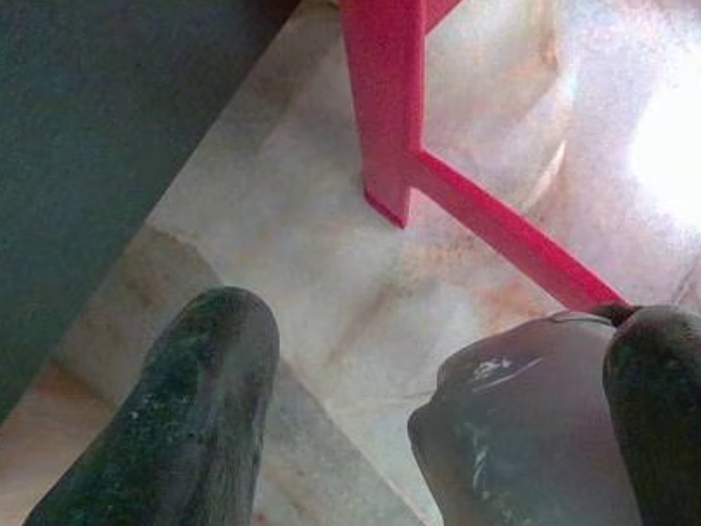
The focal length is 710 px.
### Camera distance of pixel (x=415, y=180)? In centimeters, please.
45.3 centimeters

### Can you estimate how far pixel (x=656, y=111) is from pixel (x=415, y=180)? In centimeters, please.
23.5 centimeters

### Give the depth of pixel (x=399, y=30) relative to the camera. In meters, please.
0.305 meters

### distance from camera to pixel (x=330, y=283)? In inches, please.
22.7 inches

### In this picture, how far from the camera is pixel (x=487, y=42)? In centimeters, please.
59.0 centimeters

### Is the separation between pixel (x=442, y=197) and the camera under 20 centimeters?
Nope

